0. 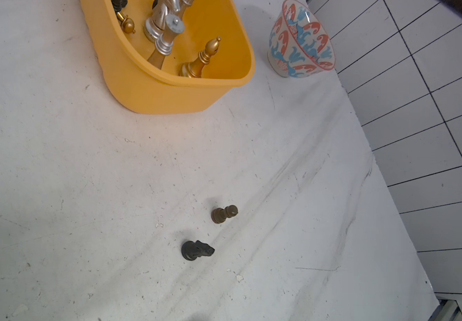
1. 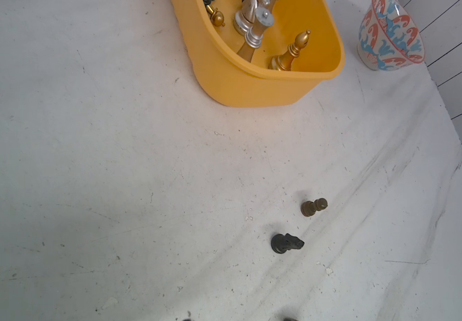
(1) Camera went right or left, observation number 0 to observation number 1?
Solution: left
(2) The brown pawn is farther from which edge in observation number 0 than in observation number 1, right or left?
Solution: right
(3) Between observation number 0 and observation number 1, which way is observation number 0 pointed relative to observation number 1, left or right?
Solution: right
